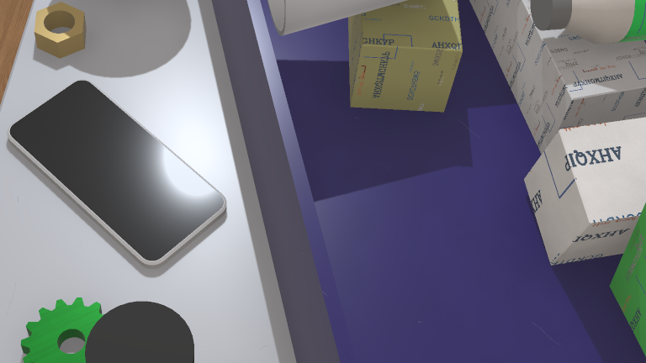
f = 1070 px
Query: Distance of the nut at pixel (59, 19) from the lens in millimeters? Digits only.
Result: 742
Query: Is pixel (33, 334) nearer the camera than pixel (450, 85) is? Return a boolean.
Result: true
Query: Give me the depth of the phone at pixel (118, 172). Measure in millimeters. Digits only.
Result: 677
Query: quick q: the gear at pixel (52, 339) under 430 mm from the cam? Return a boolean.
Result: false
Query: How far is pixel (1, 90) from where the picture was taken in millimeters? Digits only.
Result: 1724
